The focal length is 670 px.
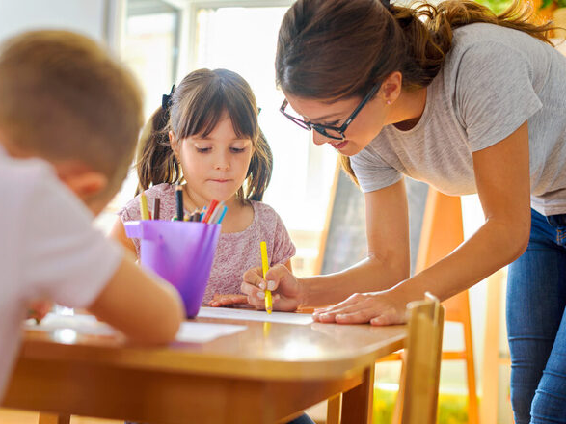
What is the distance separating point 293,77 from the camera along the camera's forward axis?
1138 mm

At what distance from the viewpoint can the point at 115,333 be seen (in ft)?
2.24

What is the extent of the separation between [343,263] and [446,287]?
156cm

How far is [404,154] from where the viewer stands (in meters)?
1.39

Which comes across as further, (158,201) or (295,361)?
(158,201)

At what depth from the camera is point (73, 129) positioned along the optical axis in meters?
0.56

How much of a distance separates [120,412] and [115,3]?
309 centimetres

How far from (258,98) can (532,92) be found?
2.26m

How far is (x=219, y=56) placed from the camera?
3.44 metres

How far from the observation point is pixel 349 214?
8.93ft

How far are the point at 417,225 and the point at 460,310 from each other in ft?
1.20

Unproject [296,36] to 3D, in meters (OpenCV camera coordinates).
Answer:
(0.02, -0.30, 1.12)

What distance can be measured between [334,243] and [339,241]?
25 mm

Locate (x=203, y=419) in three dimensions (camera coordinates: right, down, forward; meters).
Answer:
(-0.07, 0.18, 0.58)

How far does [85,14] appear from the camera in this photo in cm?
334

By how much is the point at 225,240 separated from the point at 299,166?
2.04 meters

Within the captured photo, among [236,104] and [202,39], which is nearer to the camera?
[236,104]

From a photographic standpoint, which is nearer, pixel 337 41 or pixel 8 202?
pixel 8 202

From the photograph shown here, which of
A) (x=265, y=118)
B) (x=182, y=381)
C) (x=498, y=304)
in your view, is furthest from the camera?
(x=265, y=118)

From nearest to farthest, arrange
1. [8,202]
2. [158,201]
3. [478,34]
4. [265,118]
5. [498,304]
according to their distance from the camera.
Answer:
[8,202] < [158,201] < [478,34] < [498,304] < [265,118]

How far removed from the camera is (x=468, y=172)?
135 cm

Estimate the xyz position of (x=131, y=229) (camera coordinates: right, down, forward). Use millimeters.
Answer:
(-214, 25, 938)

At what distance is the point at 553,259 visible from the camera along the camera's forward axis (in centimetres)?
136
